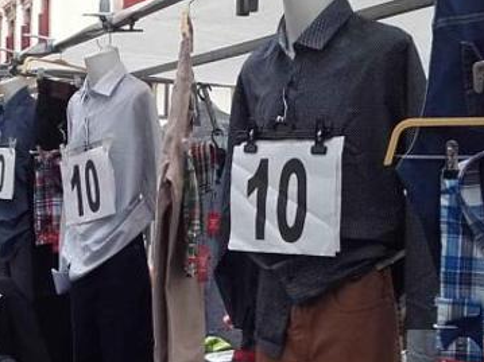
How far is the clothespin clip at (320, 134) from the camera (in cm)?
331.6
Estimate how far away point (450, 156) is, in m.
2.672
